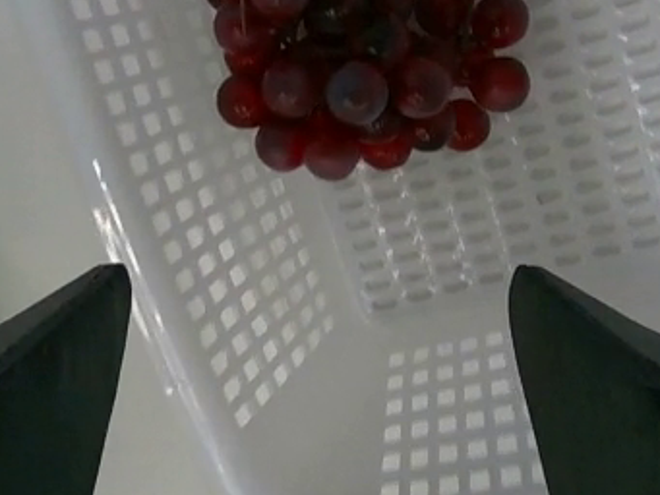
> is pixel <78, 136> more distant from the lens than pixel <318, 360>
No
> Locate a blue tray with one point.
This photo doesn't show any blue tray.
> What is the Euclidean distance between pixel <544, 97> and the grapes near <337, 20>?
Straight line: 9.7 cm.
